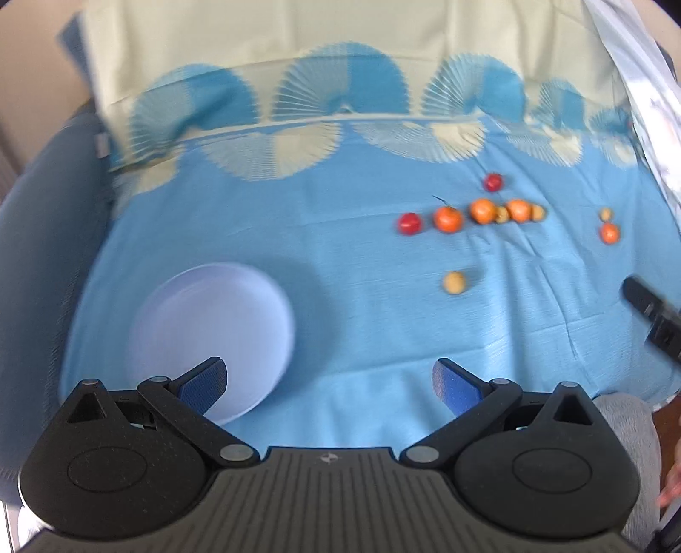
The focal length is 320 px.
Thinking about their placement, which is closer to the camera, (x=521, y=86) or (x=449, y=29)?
(x=449, y=29)

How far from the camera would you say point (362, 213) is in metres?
0.429

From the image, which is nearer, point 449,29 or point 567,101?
point 449,29

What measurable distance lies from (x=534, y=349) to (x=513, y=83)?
0.559m

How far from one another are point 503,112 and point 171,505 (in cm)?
77.0

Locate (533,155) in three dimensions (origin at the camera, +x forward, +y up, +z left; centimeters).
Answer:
(50.1, 25.9, -40.3)

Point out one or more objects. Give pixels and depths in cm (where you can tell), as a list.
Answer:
- orange fruit [610, 233]
- blue fan-patterned cloth [341, 297]: 36.0 cm
- pale lilac plate [213, 332]: 33.4 cm
- denim armrest [38, 238]

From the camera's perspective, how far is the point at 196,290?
0.358 meters

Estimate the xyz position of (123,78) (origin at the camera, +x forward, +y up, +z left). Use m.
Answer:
(0.382, 0.368, 0.372)

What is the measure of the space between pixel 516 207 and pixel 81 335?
2.106ft

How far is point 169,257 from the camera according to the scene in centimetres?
40.0

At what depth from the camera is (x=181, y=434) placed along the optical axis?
65mm

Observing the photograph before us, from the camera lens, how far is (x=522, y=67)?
463 mm

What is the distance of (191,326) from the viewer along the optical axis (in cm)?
33.7

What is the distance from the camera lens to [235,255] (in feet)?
1.308

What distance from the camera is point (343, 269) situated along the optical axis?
0.381 metres

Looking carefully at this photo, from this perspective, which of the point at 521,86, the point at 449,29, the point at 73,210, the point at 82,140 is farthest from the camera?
the point at 521,86

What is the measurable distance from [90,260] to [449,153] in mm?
623
